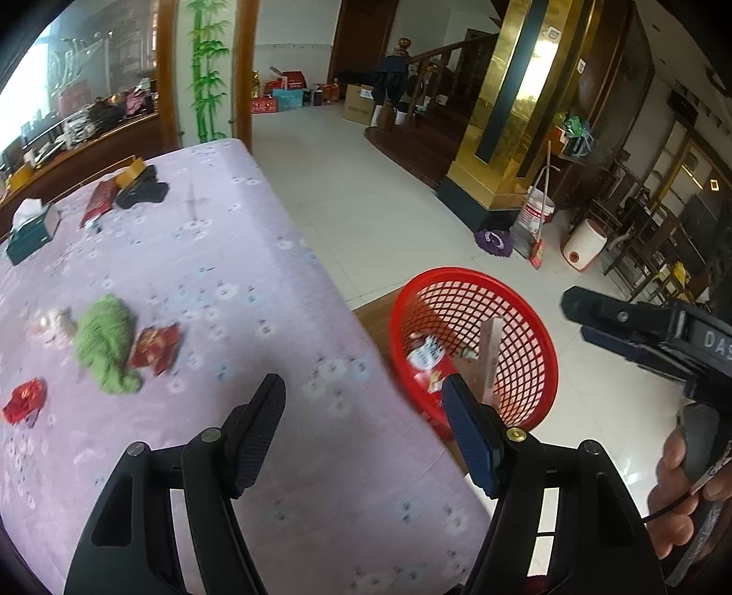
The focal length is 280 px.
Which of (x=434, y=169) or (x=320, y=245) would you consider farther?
(x=434, y=169)

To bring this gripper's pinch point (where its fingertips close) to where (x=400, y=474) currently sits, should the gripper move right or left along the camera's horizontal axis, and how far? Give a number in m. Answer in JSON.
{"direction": "right", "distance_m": 0.029}

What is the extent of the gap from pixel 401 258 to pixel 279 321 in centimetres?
131.4

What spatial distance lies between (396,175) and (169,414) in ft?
7.63

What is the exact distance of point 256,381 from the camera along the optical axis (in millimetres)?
235

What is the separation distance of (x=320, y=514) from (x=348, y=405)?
9.9cm

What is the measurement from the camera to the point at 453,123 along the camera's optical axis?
2.31m

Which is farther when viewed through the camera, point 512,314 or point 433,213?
point 433,213

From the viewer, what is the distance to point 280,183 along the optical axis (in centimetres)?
183.1

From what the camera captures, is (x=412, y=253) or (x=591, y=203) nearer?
(x=412, y=253)

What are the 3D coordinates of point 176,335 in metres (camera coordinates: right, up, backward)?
(-0.173, -0.028, -0.218)

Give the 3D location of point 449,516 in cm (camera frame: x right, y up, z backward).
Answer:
(7.0, -17.5, -17.8)

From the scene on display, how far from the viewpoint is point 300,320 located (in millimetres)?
281

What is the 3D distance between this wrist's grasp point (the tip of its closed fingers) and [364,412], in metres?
0.12

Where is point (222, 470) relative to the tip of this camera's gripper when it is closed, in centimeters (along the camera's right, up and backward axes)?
(-4.0, -1.2, 6.9)

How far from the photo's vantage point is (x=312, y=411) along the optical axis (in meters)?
0.23

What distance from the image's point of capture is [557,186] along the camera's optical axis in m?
1.77

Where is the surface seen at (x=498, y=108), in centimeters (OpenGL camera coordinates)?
(82.6, 120.6, -127.3)

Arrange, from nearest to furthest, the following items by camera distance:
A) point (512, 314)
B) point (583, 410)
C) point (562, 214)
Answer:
point (512, 314), point (583, 410), point (562, 214)

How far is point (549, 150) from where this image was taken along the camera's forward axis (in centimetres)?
135.9

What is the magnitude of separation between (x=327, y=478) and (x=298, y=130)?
3217 mm

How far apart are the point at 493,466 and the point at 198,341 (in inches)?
10.81

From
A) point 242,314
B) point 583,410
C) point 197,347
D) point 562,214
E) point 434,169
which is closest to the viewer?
point 197,347

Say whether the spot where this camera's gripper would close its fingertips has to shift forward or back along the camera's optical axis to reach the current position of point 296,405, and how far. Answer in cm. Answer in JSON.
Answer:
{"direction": "forward", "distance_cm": 9.7}

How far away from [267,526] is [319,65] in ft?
15.81

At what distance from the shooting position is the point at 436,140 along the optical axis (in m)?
2.30

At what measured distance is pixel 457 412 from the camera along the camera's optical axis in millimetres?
97
